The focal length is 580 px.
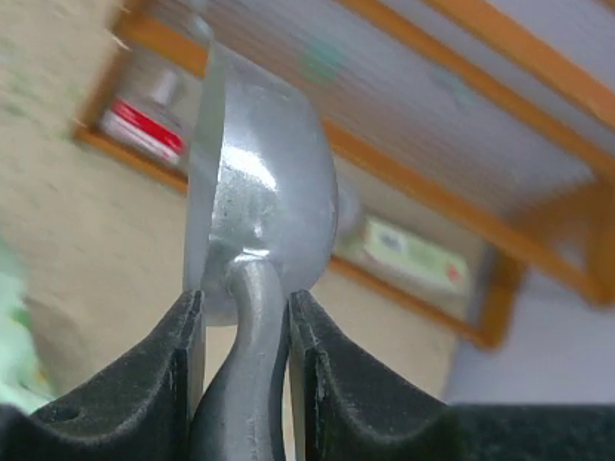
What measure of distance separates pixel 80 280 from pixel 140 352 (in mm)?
442

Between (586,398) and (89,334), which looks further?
(586,398)

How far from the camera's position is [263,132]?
158 mm

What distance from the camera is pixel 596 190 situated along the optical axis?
601 millimetres

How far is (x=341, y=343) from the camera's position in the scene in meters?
0.105

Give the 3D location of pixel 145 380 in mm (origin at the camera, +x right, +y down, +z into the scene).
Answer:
(-24, 23, 86)

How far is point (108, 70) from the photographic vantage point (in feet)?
1.667

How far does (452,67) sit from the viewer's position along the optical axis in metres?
0.527

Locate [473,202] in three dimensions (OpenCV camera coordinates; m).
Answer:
(0.145, -0.025, 0.527)

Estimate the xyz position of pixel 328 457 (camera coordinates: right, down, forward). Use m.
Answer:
(0.002, 0.028, 0.072)

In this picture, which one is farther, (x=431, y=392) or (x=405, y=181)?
(x=431, y=392)

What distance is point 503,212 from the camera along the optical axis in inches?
21.52

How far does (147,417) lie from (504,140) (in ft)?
1.742

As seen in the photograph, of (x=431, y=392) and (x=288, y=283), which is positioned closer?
(x=288, y=283)

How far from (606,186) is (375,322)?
26.3 centimetres

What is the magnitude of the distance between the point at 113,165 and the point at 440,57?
31.2cm

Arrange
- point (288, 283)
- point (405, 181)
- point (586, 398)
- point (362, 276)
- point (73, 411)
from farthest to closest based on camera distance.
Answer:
point (362, 276) → point (586, 398) → point (405, 181) → point (288, 283) → point (73, 411)

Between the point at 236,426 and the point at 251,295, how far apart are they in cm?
4.1

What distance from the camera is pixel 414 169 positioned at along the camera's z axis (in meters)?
0.498

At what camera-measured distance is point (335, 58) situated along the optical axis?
0.482m

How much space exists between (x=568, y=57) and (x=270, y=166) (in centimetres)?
34.5

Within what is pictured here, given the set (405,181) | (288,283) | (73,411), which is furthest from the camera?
(405,181)

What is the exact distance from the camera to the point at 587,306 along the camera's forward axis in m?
0.581
